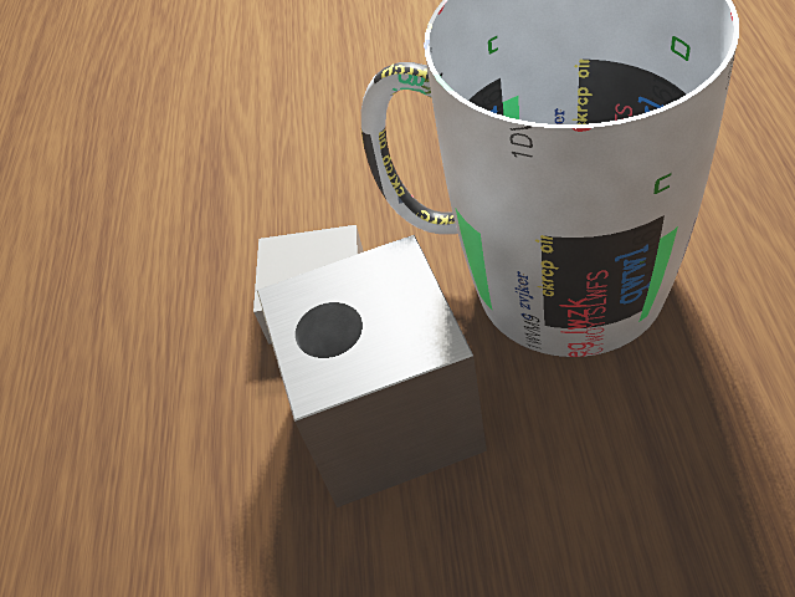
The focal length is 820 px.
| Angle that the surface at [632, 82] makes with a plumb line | 3 degrees |
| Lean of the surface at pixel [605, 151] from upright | 0 degrees |
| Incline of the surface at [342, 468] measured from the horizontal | 90 degrees |
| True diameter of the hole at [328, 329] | 24mm |
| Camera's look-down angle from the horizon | 51 degrees |
